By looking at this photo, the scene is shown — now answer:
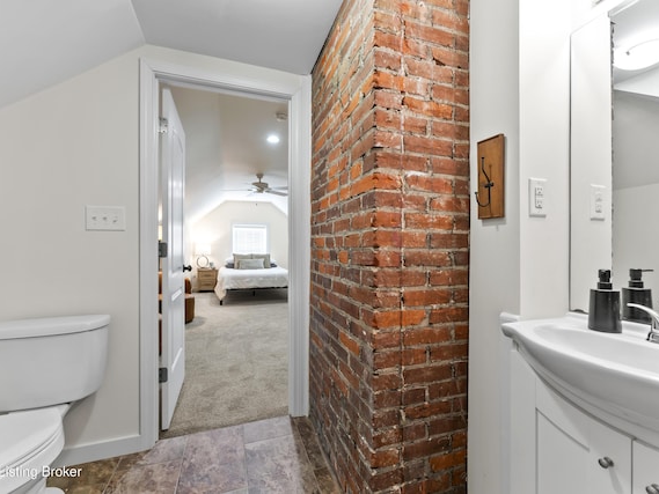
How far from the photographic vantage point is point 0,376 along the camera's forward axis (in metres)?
1.23

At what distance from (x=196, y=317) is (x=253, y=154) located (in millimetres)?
2521

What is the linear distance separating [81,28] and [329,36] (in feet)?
3.68

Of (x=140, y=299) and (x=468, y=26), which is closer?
(x=468, y=26)

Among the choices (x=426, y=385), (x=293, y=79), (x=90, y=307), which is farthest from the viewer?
(x=293, y=79)

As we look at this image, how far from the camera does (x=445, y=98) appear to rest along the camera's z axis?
116cm

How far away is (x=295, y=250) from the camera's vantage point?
6.28 ft

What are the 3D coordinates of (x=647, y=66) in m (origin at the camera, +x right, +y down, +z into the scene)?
(0.99, -0.56, 0.97)

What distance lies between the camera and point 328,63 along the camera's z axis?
1.56 m

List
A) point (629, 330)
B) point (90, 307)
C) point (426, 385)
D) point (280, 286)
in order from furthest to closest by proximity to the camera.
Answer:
point (280, 286) > point (90, 307) > point (426, 385) > point (629, 330)

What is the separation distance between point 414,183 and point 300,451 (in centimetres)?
148

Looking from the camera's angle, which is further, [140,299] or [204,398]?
[204,398]

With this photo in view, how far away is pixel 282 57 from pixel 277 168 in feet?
9.14

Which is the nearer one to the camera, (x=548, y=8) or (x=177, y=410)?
(x=548, y=8)

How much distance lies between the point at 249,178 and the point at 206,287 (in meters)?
3.04

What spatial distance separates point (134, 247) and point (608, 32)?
2153 mm

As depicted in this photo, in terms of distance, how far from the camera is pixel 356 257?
3.93 ft

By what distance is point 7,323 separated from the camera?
132cm

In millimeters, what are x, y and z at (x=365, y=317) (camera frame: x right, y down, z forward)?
(130, 260, 1109)

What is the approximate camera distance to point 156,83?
1.63 m

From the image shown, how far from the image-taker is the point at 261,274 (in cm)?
566

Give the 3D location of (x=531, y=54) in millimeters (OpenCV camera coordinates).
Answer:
(644, -616, 981)

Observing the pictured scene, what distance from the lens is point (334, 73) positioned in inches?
57.8
